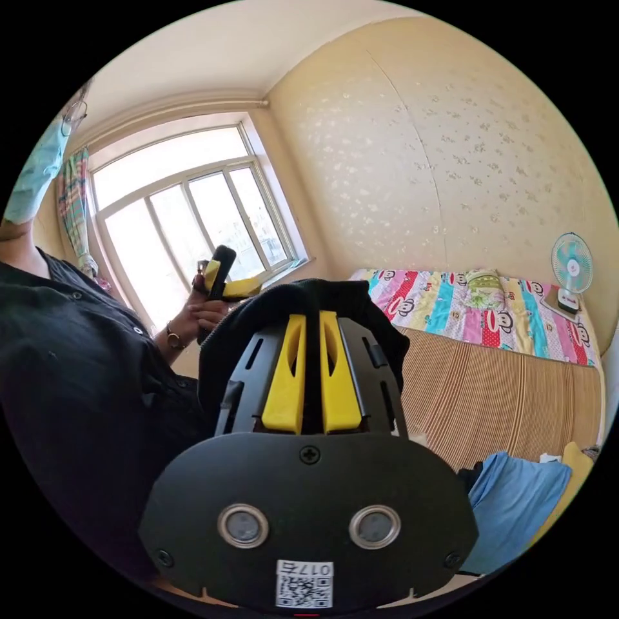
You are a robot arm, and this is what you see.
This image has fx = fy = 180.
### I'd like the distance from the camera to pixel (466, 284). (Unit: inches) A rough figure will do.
48 inches.

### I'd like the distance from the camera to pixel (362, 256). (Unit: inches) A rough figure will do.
85 inches.

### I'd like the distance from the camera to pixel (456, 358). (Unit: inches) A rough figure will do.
32 inches.

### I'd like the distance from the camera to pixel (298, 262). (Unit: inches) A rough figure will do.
93 inches.

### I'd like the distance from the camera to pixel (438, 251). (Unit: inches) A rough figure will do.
57 inches.

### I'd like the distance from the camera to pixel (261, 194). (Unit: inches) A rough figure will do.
79 inches.

